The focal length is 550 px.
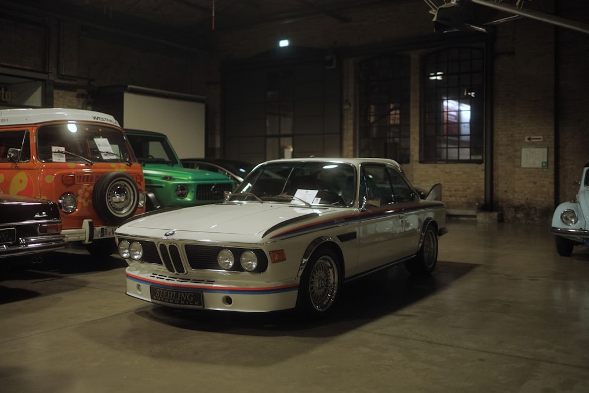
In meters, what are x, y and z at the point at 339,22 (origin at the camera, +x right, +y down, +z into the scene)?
(1.49, -5.78, 18.23)

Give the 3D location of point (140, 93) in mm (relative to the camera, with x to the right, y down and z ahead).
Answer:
(-4729, -3146, 16891)

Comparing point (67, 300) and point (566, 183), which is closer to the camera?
point (67, 300)

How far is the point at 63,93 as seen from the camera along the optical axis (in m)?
16.2

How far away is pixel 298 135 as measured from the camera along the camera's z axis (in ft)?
62.8

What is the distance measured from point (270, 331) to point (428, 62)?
14.0 meters

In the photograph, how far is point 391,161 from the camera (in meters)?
6.87

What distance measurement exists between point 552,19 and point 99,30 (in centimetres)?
1310

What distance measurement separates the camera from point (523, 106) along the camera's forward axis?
15.2 meters

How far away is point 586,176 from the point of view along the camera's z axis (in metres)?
8.77

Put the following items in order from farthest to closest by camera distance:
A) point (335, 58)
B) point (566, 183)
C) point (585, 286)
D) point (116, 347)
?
point (335, 58) > point (566, 183) > point (585, 286) > point (116, 347)

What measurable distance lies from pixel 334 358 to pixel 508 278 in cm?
381

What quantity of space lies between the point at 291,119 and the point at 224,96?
300 cm

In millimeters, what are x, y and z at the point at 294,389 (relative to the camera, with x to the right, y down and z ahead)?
(2, 1160, 3305)

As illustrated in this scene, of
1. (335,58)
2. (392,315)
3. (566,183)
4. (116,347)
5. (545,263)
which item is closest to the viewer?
(116,347)

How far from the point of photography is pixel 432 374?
11.7 ft

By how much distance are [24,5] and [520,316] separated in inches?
589

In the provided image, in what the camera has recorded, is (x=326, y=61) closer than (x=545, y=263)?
No

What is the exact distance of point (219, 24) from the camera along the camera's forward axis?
20078mm

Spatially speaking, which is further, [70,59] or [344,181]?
[70,59]

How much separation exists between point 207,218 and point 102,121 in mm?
4052

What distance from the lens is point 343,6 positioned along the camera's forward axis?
17.9 meters

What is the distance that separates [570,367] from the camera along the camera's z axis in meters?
3.69
